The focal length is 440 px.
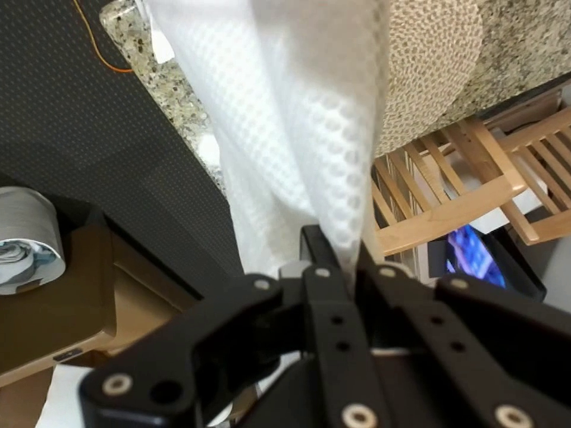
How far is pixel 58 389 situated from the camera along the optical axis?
80.71 inches

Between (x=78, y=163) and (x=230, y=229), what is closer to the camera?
(x=78, y=163)

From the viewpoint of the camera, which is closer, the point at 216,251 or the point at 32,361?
the point at 32,361

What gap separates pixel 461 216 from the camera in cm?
104.0

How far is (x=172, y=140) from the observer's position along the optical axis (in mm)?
1873

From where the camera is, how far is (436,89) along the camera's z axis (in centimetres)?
81.2

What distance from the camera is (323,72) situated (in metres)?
0.146

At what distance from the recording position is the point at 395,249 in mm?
1051

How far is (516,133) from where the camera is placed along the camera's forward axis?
4.795ft

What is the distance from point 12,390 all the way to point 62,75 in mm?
1369

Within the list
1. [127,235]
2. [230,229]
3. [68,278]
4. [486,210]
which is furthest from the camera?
[230,229]

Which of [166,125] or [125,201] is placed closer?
[166,125]

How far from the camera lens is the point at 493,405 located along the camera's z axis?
0.242 ft

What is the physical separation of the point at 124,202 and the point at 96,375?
2.125 meters

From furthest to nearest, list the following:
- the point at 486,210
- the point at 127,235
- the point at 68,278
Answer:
the point at 127,235, the point at 68,278, the point at 486,210

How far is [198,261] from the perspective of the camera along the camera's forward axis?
261.1 centimetres

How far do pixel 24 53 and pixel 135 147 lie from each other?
1.804ft

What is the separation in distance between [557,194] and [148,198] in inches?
64.92

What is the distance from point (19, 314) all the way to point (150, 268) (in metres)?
0.665

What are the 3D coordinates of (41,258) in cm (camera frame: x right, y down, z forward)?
(-105.4, 19.5, 181.7)

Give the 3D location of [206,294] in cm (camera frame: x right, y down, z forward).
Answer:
(-53.5, 54.5, 291.4)

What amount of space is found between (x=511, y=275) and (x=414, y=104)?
1781mm

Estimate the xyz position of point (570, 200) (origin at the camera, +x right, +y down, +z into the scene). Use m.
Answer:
(0.844, -0.041, 1.362)
